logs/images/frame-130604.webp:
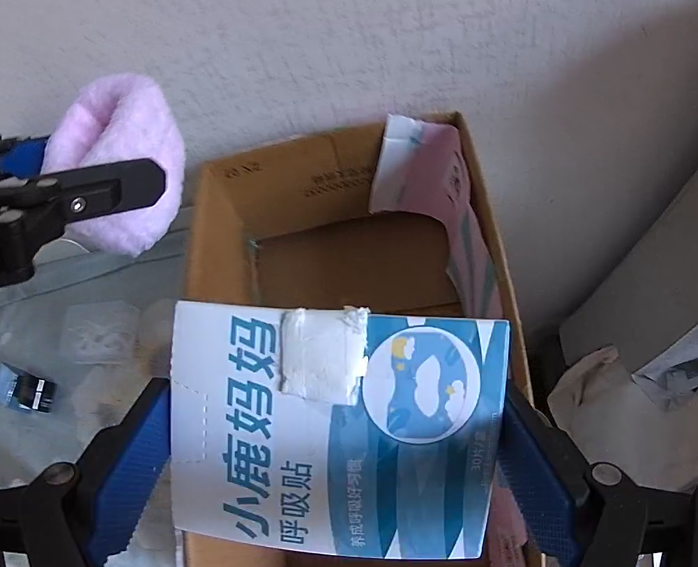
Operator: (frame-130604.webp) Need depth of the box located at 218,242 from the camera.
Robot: 274 mm
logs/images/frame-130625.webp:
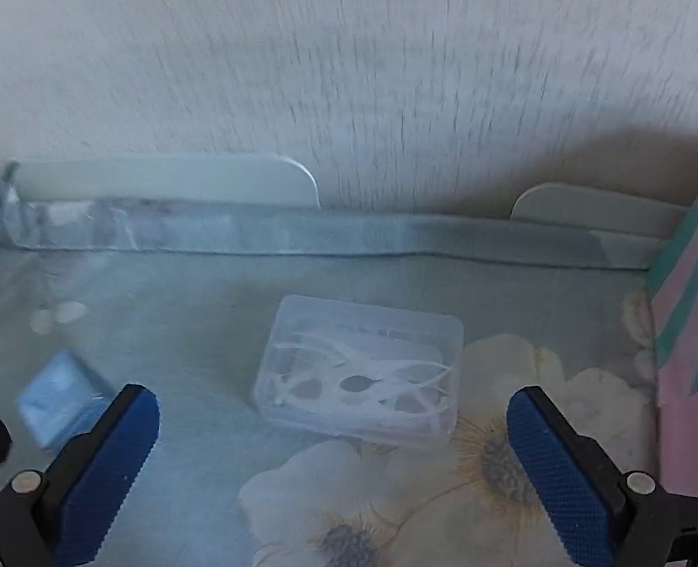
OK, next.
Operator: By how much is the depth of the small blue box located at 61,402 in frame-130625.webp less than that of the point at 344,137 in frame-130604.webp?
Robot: 137 mm
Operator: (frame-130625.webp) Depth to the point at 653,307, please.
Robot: 190 mm
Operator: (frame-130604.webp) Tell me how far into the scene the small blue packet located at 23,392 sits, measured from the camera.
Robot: 319 mm
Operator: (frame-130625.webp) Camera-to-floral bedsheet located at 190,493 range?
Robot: 159 mm
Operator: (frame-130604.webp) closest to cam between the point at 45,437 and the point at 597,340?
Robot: the point at 45,437
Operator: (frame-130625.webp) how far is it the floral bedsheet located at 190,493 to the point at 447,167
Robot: 189 mm
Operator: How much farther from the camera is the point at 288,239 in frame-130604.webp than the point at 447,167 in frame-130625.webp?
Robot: 149 mm
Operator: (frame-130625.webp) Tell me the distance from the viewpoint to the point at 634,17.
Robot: 113 mm
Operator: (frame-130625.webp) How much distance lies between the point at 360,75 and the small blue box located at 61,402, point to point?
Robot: 187 mm
